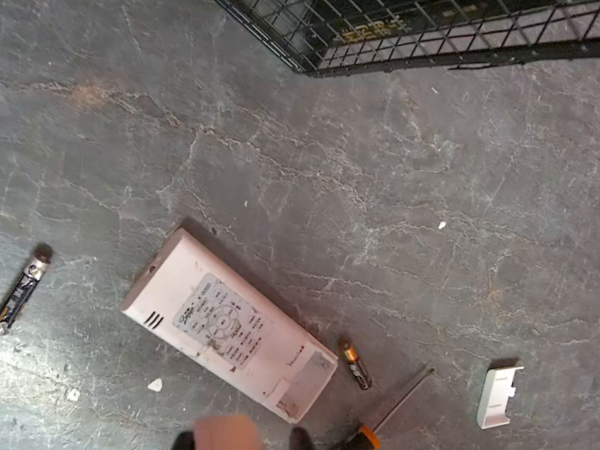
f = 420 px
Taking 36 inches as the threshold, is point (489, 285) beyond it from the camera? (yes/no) No
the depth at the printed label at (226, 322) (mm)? 257 millimetres
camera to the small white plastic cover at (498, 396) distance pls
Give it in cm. 44.1 centimetres
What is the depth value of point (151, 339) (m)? 0.254 metres
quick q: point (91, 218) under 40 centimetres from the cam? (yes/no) Yes
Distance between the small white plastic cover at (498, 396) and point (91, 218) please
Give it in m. 0.403 metres
